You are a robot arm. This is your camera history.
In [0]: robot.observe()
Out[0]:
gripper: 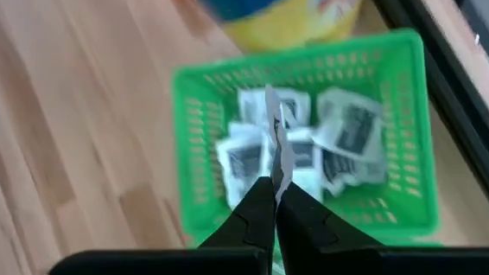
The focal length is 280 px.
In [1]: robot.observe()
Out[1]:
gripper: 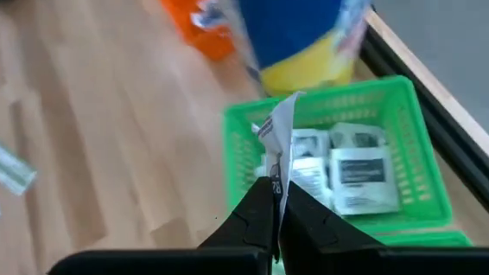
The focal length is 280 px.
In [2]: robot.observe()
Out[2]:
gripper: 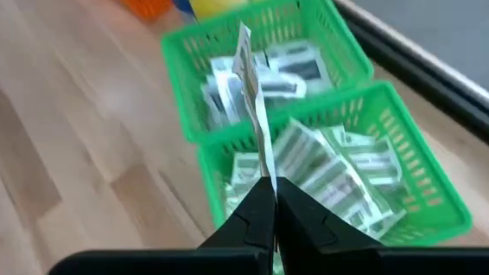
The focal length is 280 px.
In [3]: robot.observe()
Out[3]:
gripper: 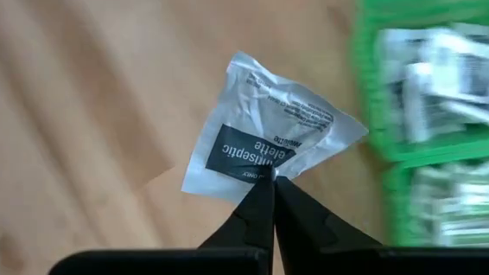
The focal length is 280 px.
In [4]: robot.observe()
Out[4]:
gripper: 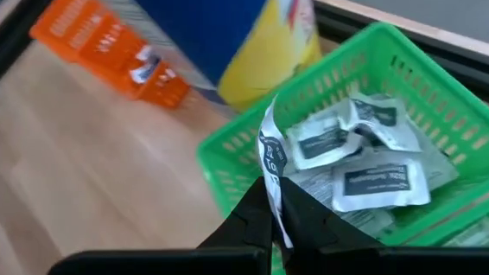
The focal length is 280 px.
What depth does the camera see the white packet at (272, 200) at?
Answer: About 8.2 cm.
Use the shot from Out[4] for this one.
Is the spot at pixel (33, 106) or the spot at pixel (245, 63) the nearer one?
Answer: The spot at pixel (245, 63), I think.
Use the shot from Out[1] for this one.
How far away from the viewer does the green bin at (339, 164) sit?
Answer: Somewhere near 23.6 cm.
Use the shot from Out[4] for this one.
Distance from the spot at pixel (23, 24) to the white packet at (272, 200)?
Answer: Somewhere around 55.1 cm.
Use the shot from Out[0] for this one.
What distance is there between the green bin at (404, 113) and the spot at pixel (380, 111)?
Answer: It's about 3.0 cm.
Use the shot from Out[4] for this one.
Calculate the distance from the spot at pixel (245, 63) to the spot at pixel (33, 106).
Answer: Approximately 36.7 cm.
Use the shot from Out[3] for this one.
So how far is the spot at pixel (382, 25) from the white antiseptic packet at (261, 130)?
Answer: Around 17.9 cm.
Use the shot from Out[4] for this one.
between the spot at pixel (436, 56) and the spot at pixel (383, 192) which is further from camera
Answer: The spot at pixel (436, 56) is the farther one.
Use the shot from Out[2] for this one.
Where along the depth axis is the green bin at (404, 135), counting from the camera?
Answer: It's about 19.6 cm away.
